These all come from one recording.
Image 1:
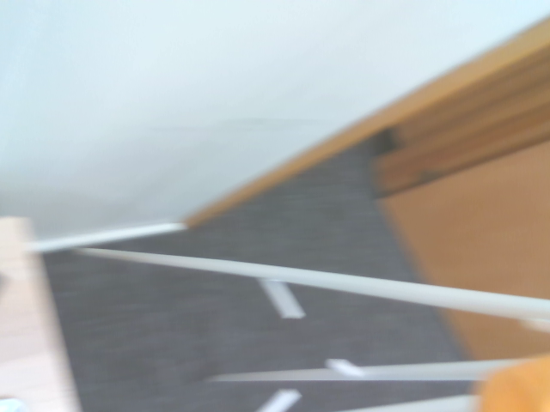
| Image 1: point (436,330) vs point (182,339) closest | Point (182,339) |
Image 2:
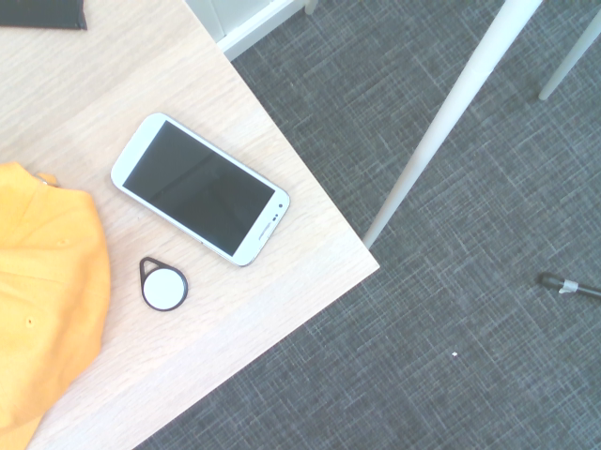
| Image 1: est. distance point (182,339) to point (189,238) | 0.31 meters |
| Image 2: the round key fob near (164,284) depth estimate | 0.47 meters |
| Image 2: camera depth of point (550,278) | 1.19 meters |
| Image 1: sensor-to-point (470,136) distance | 1.81 meters |
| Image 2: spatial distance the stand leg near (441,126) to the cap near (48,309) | 0.39 meters |
